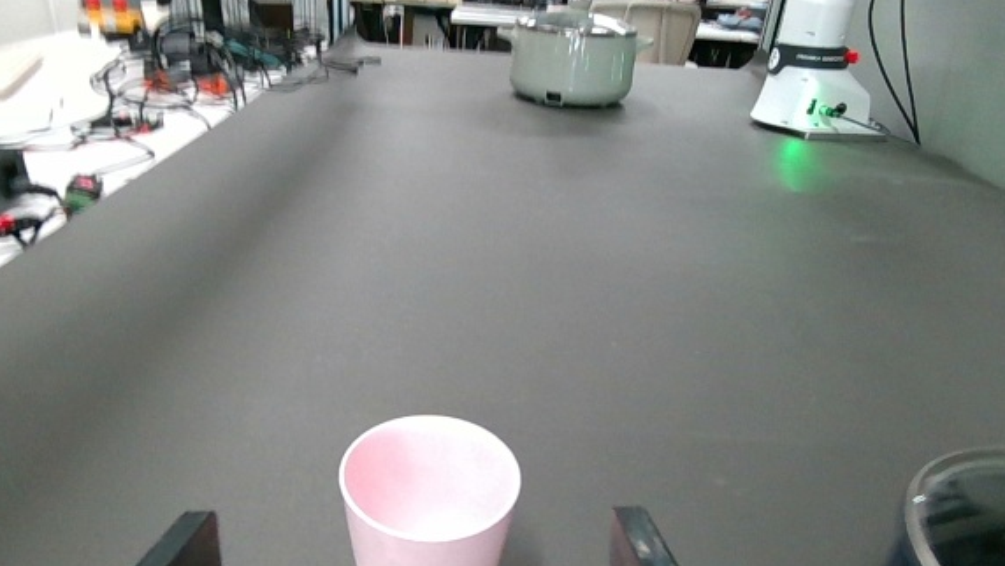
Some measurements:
Operator: Which of the pot @ (571, 53) or the pink cup @ (427, 480) would a compact lightbox more easily hold for photographing?
A: the pot
B: the pink cup
Robot: B
Operator: Centered and lined up on top of the pot @ (571, 53), would the pink cup @ (427, 480) extend past both ends of it?
A: no
B: yes
Robot: A
